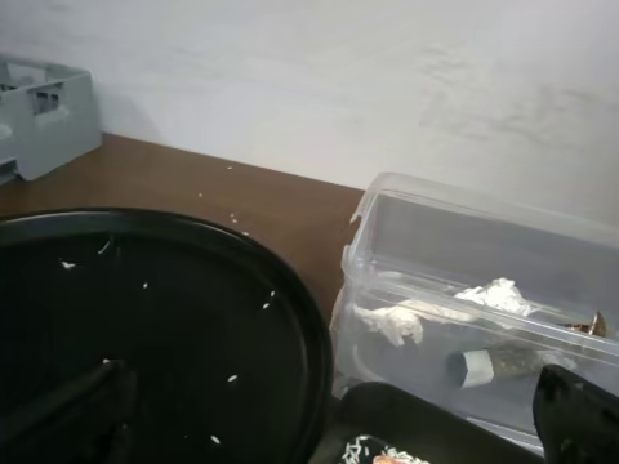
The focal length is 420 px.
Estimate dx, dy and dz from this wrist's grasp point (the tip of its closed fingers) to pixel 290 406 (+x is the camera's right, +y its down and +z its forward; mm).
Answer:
(-17, 81, 182)

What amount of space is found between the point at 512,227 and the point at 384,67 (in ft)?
0.904

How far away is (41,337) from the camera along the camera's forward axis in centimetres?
30.7

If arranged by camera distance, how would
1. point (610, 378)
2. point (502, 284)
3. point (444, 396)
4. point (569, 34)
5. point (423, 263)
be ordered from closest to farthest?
point (610, 378) < point (444, 396) < point (502, 284) < point (423, 263) < point (569, 34)

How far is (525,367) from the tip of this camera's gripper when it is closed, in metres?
0.191

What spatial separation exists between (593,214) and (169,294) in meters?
0.554

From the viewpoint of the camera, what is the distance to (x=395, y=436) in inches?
10.19

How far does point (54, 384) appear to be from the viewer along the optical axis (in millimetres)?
275

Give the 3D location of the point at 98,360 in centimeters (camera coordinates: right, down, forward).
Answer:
(-14.4, 8.8, 29.5)

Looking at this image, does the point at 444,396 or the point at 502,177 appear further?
the point at 502,177

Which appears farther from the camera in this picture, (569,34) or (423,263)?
(569,34)

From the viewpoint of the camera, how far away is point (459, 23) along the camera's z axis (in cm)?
48.8

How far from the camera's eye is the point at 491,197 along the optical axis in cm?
58.0

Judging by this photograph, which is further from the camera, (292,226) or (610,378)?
(292,226)

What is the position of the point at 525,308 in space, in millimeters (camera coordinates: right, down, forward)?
(192, 68, 360)

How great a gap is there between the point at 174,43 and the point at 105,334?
43.5cm

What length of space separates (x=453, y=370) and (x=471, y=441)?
4.2 centimetres

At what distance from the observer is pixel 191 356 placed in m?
0.306

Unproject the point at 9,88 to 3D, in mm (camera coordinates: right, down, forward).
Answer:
(-416, -200, 601)

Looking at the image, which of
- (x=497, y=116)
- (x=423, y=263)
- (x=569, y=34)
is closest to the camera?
(x=423, y=263)

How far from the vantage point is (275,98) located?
0.590 metres

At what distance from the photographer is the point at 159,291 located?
361 mm

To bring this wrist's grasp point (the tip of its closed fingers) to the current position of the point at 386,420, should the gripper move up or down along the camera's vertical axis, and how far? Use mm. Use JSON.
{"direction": "down", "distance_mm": 83}

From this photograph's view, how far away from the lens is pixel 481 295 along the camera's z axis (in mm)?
365

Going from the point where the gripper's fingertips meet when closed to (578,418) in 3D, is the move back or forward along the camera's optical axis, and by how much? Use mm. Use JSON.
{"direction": "back", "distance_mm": 19}

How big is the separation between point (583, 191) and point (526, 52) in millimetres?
205

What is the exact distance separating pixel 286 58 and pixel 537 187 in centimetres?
38.4
